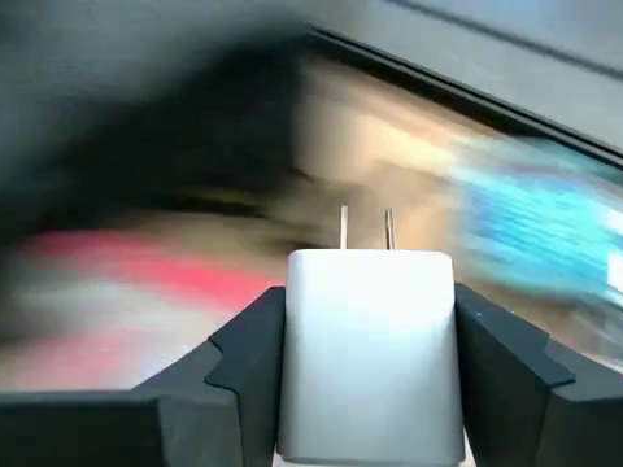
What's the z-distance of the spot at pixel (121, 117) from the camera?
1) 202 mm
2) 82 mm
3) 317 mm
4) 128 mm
3
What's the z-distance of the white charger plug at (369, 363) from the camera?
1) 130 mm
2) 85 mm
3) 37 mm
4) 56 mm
2
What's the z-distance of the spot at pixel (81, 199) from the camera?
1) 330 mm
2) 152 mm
1
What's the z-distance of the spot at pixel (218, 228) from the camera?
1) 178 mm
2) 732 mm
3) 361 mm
3
